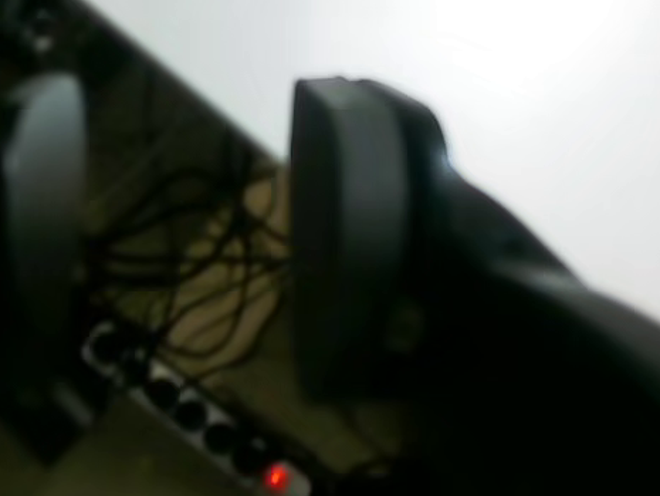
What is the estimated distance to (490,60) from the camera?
28.0cm

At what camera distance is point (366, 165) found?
0.297 ft

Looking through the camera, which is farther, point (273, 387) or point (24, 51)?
point (273, 387)

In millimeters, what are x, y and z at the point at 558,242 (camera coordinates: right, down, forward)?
(75, -3, 278)

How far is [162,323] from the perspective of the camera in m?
0.964

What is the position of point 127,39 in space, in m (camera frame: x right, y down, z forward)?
(-0.071, -0.073, 0.258)

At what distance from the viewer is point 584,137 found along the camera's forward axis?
28.4cm

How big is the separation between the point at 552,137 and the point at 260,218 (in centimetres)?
74.3

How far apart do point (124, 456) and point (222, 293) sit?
0.238 metres

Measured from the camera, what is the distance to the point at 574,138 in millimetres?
283

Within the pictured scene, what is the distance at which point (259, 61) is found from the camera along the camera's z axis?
0.869 ft

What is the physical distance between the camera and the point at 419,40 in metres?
0.276

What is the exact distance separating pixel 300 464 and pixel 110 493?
245mm

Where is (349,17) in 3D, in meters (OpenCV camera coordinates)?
(0.006, -0.082, 0.273)

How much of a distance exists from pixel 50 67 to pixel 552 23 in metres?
0.552

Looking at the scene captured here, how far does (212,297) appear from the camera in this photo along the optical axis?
0.981 meters

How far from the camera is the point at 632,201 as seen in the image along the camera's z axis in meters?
0.284

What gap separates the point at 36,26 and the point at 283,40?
485 mm

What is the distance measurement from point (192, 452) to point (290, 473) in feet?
0.474
